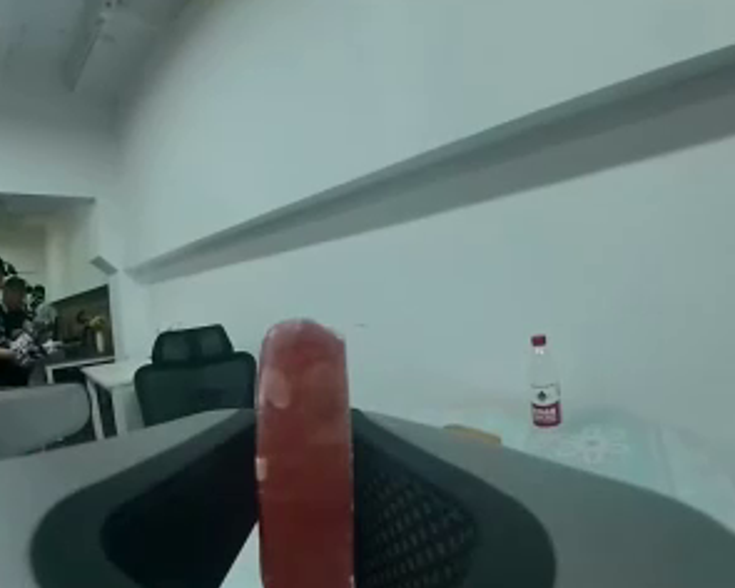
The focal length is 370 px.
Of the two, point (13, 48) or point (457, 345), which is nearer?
point (457, 345)

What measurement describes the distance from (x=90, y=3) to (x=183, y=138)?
52.70 inches

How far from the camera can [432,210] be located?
1.220 meters

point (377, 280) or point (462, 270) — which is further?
point (377, 280)

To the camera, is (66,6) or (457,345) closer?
(457,345)

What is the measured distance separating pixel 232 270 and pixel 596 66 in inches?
71.21

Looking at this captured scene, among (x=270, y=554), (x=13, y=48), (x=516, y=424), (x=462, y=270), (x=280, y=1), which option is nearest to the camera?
(x=270, y=554)

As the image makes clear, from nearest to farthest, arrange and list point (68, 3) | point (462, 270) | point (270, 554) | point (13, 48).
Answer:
point (270, 554), point (462, 270), point (68, 3), point (13, 48)

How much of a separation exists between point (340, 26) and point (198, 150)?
1.077 metres

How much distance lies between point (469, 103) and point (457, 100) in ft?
0.126

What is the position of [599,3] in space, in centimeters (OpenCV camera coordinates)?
(58.7, -65.7, 68.9)

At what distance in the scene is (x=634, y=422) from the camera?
2.525 ft

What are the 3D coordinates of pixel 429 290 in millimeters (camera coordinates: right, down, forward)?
(207, -11, 1262)

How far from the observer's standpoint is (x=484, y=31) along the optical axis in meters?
0.866

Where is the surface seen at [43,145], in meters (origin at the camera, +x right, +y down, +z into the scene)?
(-2.586, -1.132, 2.190)

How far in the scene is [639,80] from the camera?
0.709 m

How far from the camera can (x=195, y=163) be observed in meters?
1.813

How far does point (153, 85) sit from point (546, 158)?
2.578 m

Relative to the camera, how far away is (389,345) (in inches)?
54.52

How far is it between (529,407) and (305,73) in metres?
1.364

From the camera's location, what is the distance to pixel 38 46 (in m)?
1.832

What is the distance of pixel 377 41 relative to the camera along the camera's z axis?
3.494 feet

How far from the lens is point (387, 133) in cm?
109.8
